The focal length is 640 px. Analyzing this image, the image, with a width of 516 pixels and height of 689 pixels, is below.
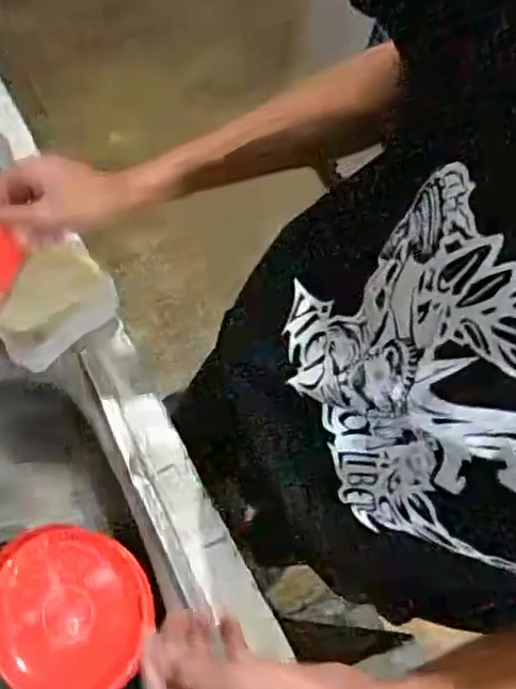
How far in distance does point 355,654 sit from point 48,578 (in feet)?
1.013

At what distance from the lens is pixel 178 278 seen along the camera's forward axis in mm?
731

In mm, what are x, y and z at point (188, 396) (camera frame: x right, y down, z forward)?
(-83, 54, 716)

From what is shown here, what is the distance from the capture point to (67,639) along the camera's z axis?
619mm

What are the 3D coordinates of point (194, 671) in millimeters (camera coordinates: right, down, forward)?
(-47, 216, 439)

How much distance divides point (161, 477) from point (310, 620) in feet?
0.652

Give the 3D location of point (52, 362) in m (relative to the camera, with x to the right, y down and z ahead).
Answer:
(-0.238, 0.018, 0.702)

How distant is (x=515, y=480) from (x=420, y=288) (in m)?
0.111

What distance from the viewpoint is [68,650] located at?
0.613 m

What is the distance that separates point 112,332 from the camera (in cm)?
72.1

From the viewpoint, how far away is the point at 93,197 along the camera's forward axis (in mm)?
496

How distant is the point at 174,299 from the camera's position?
73.8cm

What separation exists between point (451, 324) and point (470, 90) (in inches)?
6.37

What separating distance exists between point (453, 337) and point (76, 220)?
1.026 feet

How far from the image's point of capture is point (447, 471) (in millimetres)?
404

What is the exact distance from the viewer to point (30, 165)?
0.515m

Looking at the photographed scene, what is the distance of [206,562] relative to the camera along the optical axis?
26.18 inches
